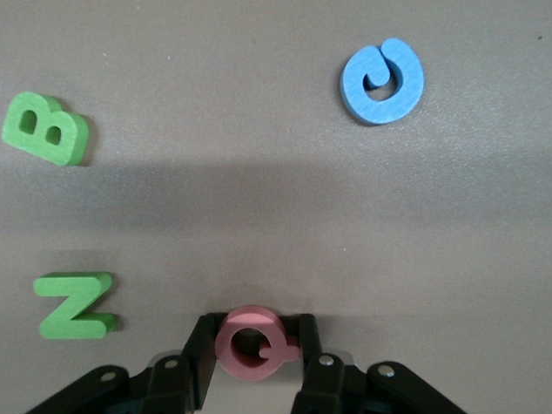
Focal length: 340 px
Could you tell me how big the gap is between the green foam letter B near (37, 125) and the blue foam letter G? 108mm
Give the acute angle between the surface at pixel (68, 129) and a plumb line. 89 deg
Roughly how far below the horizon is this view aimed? 83 deg
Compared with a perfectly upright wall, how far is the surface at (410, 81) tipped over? 86 deg
